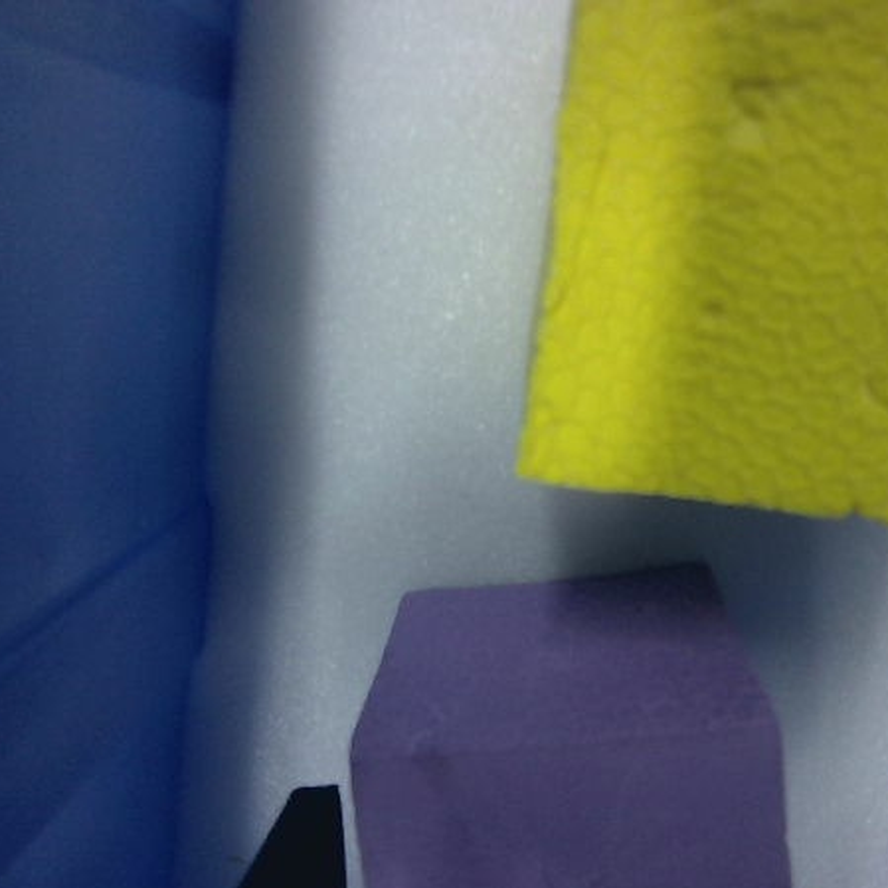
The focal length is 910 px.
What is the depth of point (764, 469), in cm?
10.8
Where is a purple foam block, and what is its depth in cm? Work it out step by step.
Position in the image: (568, 772)
Opposite edges: (353, 785), (781, 755)
Apparent size = √((781 - 353)² + (785 - 755)²) = 429 px
True size ≈ 5.9 cm
Depth = focal length × true size / apparent size = 910 × 5.9 / 429 = 12.5 cm
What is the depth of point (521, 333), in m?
0.165
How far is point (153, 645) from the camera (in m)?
0.159
